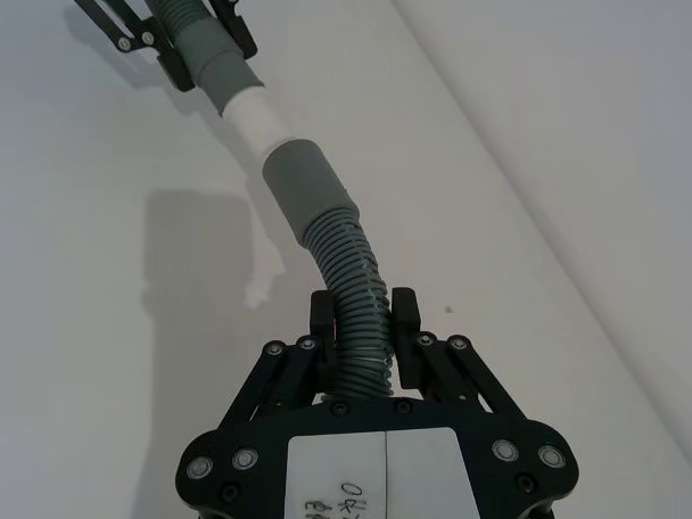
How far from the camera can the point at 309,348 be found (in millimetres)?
147

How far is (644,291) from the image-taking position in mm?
336

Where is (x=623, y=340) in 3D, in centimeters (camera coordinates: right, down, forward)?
(19.1, 5.6, 30.6)

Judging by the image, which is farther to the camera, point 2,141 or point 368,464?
point 2,141

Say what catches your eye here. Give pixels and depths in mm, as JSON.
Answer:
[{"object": "label", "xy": [384, 480], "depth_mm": 96}]

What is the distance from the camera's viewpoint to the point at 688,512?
0.878 feet

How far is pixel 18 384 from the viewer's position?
156 mm

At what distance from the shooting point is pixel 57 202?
18.6 cm

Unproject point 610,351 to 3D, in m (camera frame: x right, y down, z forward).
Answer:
(0.177, 0.061, 0.297)

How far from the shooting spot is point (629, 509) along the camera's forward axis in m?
0.250

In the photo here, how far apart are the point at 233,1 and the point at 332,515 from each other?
0.187 meters

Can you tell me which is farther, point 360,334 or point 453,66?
point 453,66

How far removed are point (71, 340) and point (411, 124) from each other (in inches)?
9.20

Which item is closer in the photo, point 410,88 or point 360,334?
point 360,334

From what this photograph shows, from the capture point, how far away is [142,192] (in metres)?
0.203

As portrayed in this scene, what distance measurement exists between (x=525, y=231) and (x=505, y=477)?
240 millimetres

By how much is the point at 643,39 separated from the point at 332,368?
0.321 meters

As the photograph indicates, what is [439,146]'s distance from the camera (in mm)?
306
